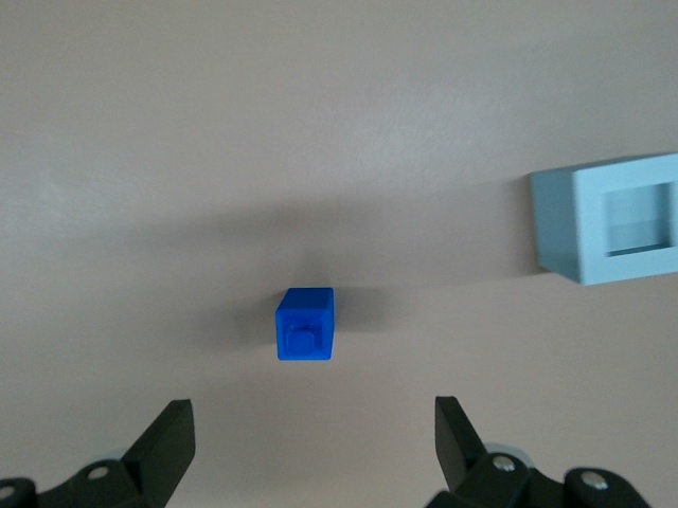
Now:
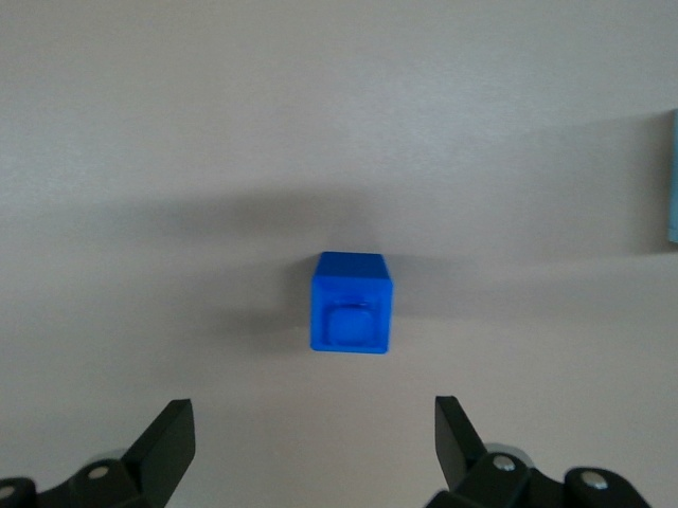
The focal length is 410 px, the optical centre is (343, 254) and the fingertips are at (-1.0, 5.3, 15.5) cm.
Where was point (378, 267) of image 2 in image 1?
[322, 300]
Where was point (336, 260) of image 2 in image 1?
[295, 295]
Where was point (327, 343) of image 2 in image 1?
[289, 354]
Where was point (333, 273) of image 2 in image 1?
[290, 306]
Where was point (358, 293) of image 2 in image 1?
[307, 319]
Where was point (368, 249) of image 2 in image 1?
[321, 284]
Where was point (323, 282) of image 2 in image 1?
[283, 313]
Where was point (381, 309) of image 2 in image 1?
[324, 330]
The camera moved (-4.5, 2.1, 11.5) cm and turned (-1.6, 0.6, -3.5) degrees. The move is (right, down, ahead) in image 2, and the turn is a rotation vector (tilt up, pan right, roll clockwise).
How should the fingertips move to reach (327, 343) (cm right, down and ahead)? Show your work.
Same point in image 1: (289, 354)
Lens distortion: small
Corrected for the turn = (289, 354) rotated by (1.6, -0.6, 3.5) degrees = (279, 339)
Parallax in x = 279 - 327 = -48 px
Pixels from centre = 279 - 343 = -64 px
Depth = (focal length · move right - pixels from centre · move ahead) / parallax = (410 · (-4.5) - (-64) · 11.5) / (-48) = (-1845 - (-736)) / (-48) = -1109 / (-48) = 23.1 cm
Right of the camera = (x - centre x) · depth / focal length = (327 - 343) · 23.1 / 410 = -0.9 cm
Down from the camera = (y - centre y) · depth / focal length = (343 - 254) · 23.1 / 410 = 5.0 cm
Offset = (right, down, depth) - fingertips = (-0.9, 5.0, 23.1) - (-1.0, 5.3, 15.5) = (0.1, -0.3, 7.6) cm
Would closing now pinch that exact spot? no
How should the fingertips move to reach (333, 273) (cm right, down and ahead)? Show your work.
Same point in image 1: (290, 306)
Lens distortion: small
Corrected for the turn = (290, 306) rotated by (1.6, -0.6, 3.5) degrees = (283, 291)
Parallax in x = 283 - 333 = -50 px
Pixels from centre = 283 - 343 = -60 px
Depth = (focal length · move right - pixels from centre · move ahead) / parallax = (410 · (-4.5) - (-60) · 11.5) / (-50) = (-1845 - (-690)) / (-50) = -1155 / (-50) = 23.1 cm
Right of the camera = (x - centre x) · depth / focal length = (333 - 343) · 23.1 / 410 = -0.6 cm
Down from the camera = (y - centre y) · depth / focal length = (273 - 254) · 23.1 / 410 = 1.1 cm
Offset = (right, down, depth) - fingertips = (-0.6, 1.1, 23.1) - (-1.0, 5.3, 15.5) = (0.4, -4.2, 7.6) cm
Would closing now pinch that exact spot? no
